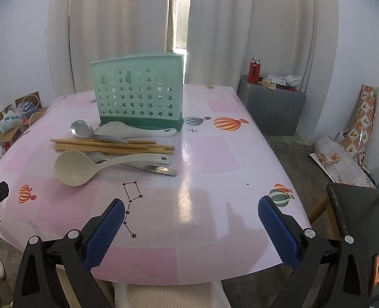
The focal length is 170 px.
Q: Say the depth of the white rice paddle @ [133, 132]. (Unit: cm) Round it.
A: 29 centimetres
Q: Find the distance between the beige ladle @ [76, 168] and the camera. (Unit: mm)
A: 197 millimetres
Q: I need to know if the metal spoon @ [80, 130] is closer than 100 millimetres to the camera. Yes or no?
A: No
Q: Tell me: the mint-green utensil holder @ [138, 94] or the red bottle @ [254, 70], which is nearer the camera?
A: The mint-green utensil holder
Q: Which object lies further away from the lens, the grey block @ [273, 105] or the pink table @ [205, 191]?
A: The grey block
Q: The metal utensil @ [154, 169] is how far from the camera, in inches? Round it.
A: 9 inches
